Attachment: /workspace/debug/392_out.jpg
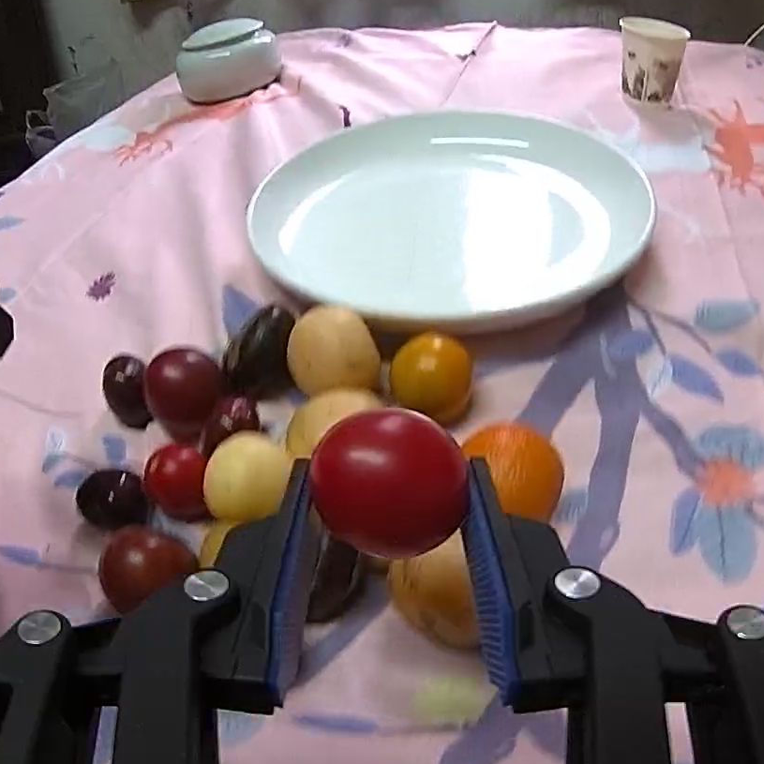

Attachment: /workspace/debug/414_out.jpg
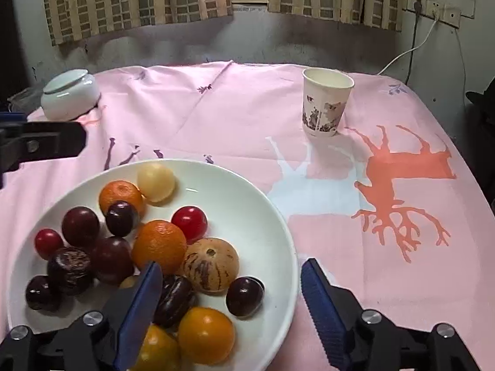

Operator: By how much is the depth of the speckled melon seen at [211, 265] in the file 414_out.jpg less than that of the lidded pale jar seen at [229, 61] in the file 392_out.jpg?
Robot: 44.2 cm
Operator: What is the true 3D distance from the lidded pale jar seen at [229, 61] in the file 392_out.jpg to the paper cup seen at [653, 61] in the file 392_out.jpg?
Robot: 47.8 cm
